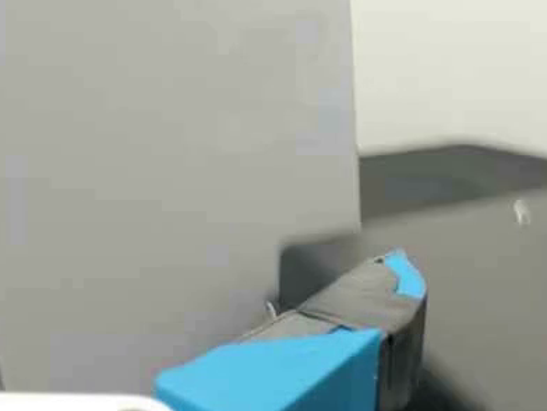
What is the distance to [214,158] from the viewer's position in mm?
388

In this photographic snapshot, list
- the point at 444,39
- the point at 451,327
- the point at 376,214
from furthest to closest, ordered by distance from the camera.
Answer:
the point at 444,39, the point at 376,214, the point at 451,327

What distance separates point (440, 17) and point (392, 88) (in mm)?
169

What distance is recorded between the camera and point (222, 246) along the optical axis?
0.402 metres

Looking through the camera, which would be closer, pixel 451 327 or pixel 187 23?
pixel 451 327

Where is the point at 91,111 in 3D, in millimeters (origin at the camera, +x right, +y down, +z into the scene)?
(-98, -51, 348)

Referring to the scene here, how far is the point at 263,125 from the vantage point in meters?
0.401

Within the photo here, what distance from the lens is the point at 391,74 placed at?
1.261 m

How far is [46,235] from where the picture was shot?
1.146 ft

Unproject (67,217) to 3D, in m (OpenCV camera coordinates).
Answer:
(-0.112, 0.006, 0.352)

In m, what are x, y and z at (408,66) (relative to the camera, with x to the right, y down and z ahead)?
(0.276, -0.285, 1.261)

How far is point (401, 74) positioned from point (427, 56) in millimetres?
66

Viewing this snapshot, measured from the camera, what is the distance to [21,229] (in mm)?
343

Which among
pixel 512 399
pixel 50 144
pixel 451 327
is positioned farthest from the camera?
pixel 50 144

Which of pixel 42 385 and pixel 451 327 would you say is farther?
pixel 42 385

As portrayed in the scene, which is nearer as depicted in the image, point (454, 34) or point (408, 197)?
point (408, 197)

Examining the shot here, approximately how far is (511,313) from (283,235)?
0.581 ft

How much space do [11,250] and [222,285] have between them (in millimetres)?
126

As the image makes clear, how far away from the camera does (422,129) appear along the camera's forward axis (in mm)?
1305

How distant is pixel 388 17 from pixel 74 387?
104.0cm

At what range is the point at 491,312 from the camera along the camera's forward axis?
0.286 metres

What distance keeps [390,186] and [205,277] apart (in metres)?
0.598

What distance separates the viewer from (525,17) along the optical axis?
111.1 cm
